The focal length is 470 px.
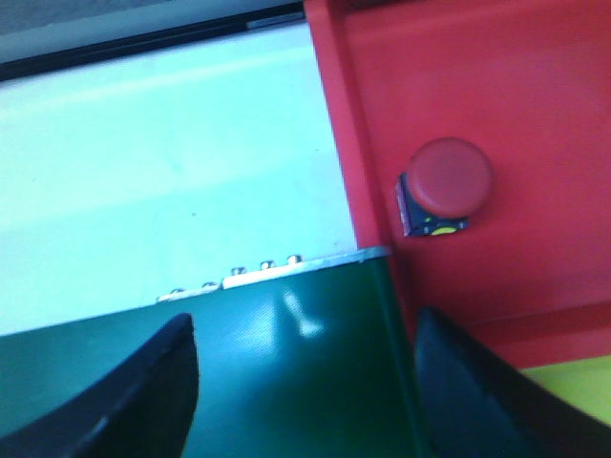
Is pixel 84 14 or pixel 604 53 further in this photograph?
pixel 604 53

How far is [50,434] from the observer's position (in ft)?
0.219

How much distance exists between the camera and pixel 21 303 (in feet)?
0.971

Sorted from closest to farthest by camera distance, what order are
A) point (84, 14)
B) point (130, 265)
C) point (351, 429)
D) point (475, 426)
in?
point (475, 426), point (351, 429), point (84, 14), point (130, 265)

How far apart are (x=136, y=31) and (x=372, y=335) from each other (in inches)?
9.80

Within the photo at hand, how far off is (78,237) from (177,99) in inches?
4.30

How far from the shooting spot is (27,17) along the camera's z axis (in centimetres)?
25.4

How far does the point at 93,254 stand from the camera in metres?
0.299

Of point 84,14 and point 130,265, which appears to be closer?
point 84,14

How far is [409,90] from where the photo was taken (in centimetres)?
30.3

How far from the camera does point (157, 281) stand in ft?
0.960

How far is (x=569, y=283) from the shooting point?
27.2 centimetres

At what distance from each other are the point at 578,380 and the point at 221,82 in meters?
0.280

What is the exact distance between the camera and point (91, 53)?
321 mm

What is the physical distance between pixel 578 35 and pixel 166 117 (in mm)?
270

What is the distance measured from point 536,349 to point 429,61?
0.184 m

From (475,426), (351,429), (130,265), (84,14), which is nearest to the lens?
(475,426)

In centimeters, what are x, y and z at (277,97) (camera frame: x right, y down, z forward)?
(-1.6, -7.9, 31.0)

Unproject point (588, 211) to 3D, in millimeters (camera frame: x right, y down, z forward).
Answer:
(168, -4, 279)

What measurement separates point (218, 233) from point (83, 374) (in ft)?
0.365

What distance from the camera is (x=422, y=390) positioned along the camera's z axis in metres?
0.108

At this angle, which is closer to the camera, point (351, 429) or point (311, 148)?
point (351, 429)

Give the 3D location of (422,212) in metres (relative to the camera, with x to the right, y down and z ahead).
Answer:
(0.063, -0.003, 0.246)
